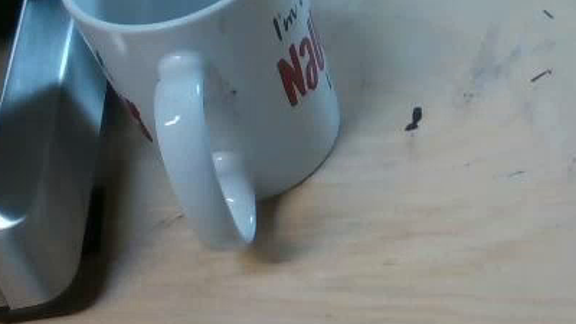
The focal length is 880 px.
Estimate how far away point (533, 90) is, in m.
0.366
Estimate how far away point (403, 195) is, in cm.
34.8
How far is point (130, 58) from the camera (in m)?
0.293
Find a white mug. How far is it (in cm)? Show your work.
Pixel: (210, 56)
Edges: (129, 104), (309, 0)
Span in pixels = √((309 − 129)² + (104 − 0)²) = 208 px
Physical span ≈ 7.5 cm
Distance = focal length × physical span ÷ span in pixels = 880 × 7.5 ÷ 208 = 31.7 cm
